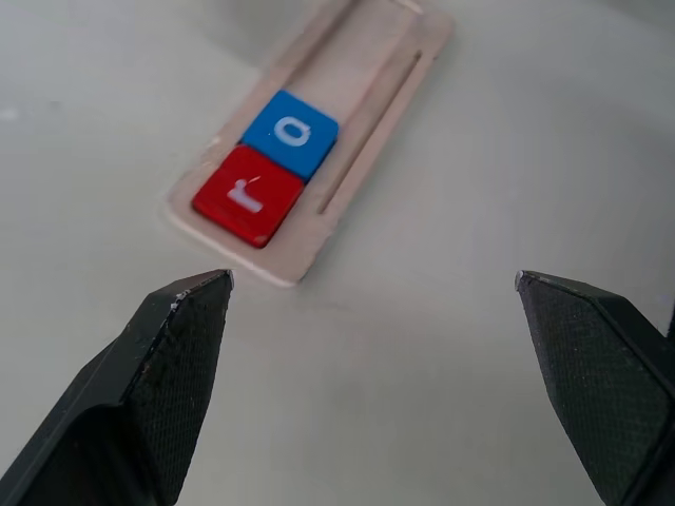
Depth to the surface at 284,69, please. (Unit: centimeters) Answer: About 18 cm from the camera.
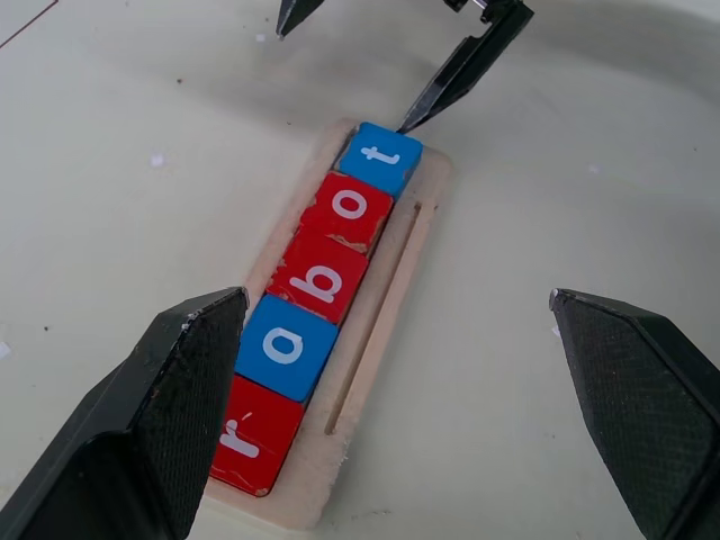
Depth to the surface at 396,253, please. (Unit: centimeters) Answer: About 19 cm from the camera.
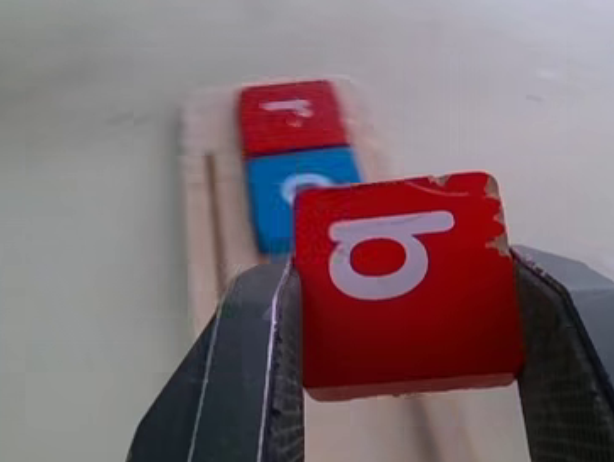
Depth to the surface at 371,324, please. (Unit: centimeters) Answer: About 9 cm from the camera.
